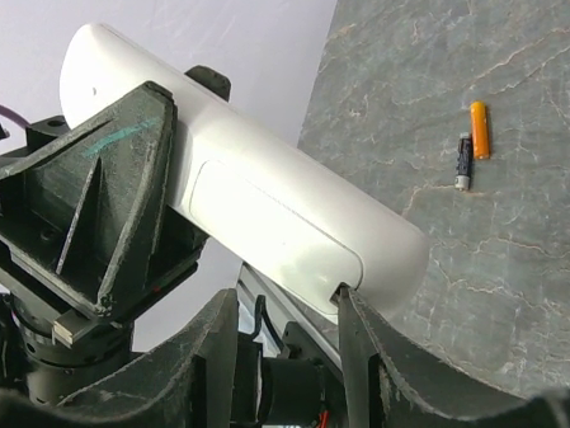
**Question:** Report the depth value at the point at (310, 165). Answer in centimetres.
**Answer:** 15.2 centimeters or so.

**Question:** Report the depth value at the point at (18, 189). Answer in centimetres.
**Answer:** 19.0 centimeters or so.

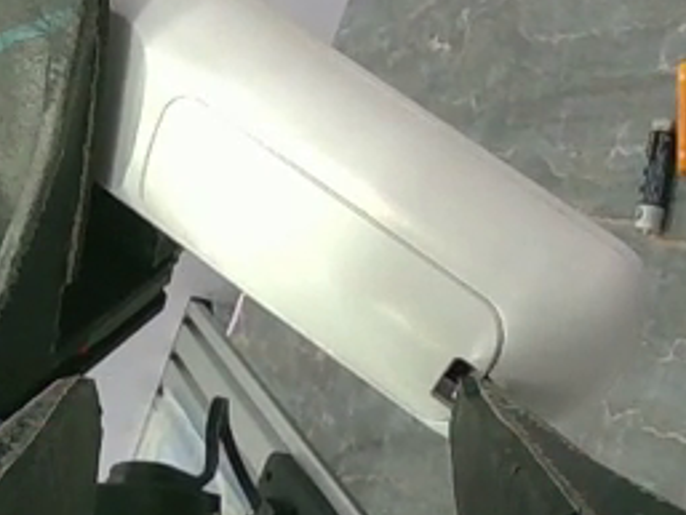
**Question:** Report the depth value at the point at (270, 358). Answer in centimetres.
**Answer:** 64.2 centimeters or so.

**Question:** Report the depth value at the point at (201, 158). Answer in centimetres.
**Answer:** 15.4 centimeters or so.

